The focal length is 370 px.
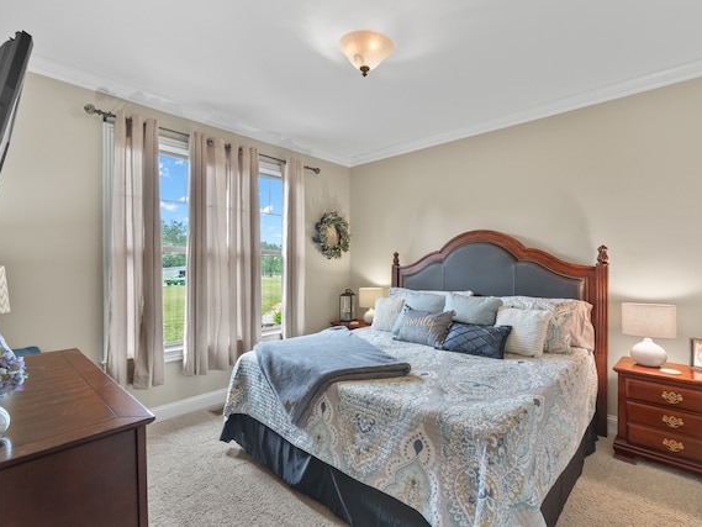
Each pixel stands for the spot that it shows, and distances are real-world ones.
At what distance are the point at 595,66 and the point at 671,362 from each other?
216 cm

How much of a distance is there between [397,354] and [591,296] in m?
1.63

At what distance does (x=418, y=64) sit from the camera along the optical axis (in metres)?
2.56

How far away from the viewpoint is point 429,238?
400 cm

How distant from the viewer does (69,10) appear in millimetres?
2023

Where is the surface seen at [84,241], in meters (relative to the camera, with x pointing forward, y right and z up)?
(2.71, -1.96, 0.16)

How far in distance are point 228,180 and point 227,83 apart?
900mm

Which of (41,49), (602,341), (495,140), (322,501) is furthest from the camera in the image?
(495,140)

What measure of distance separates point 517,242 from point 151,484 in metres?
3.26

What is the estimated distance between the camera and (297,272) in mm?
4019

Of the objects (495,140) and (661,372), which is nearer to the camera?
(661,372)

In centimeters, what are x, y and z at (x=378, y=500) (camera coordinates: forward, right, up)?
(170, 13, -109)

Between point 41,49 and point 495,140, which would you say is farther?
point 495,140

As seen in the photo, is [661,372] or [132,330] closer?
[661,372]

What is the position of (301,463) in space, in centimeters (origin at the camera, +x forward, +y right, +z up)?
(208, -28, -113)

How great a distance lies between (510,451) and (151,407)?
9.39ft

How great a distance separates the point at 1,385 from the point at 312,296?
3.53m

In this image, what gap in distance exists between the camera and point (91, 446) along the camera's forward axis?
2.93 feet

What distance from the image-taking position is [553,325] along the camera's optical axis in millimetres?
2688

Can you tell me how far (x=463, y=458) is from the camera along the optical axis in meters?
1.40

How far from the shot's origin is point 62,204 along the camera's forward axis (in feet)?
8.58

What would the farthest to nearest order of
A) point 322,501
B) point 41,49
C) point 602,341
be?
point 602,341
point 41,49
point 322,501

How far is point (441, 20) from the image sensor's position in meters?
2.10
